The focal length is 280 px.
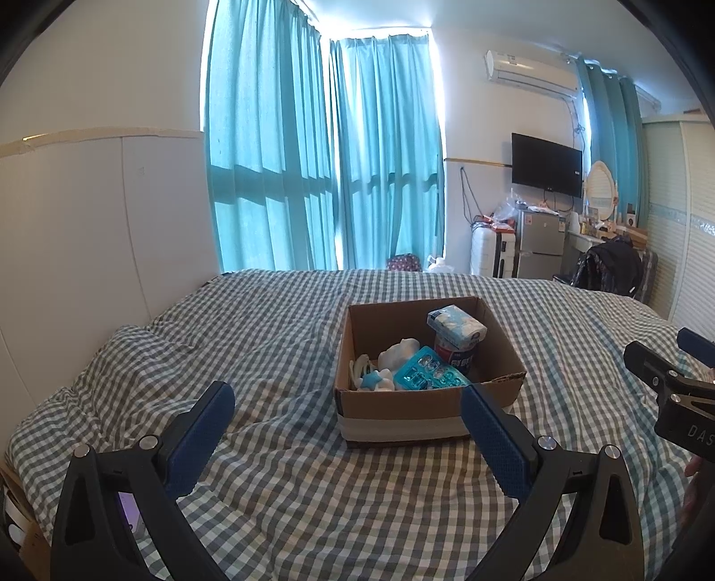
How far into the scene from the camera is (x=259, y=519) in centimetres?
21.3

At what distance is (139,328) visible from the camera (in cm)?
47.7

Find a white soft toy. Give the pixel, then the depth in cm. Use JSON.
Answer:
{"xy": [397, 351], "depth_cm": 37.0}

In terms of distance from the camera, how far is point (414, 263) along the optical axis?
89.40 inches

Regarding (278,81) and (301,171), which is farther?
(301,171)

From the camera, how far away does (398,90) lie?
69.97 inches

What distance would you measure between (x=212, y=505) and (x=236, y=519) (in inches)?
1.16

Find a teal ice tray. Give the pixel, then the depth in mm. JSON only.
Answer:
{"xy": [431, 371], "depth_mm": 338}

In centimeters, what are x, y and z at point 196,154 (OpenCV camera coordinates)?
(-46.2, -46.3, 65.7)

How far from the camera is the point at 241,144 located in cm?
95.0

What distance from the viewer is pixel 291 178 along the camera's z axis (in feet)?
4.504

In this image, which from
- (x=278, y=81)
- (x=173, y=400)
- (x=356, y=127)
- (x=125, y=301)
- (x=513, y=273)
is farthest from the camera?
(x=356, y=127)

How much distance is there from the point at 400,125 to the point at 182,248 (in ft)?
6.753

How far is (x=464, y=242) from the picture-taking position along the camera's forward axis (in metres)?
2.095

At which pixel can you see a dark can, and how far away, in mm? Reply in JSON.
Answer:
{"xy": [460, 357], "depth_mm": 339}

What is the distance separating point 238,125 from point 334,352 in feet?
3.382

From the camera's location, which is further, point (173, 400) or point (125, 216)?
point (125, 216)

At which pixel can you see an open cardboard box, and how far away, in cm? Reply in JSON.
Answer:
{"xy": [393, 404], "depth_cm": 26.4}

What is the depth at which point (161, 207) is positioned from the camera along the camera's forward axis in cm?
57.1

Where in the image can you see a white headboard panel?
(89,223)

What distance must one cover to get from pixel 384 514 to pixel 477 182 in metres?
2.284

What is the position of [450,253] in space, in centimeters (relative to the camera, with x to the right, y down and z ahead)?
(86.9, -44.0, 217.1)

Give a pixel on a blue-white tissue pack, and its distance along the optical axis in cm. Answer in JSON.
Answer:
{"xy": [456, 326], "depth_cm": 33.4}
